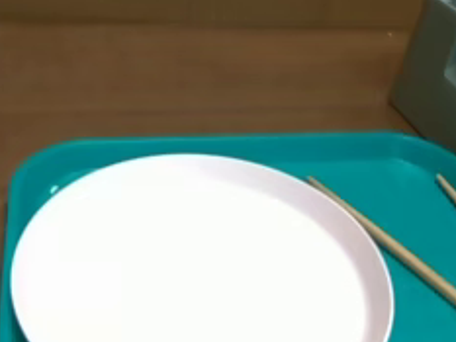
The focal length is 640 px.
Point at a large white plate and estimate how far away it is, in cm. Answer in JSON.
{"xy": [204, 296], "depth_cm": 32.2}
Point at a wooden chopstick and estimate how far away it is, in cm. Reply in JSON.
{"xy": [431, 278], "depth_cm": 35.7}
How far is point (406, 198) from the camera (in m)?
0.428
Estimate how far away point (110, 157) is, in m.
0.403
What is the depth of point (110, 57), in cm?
55.1
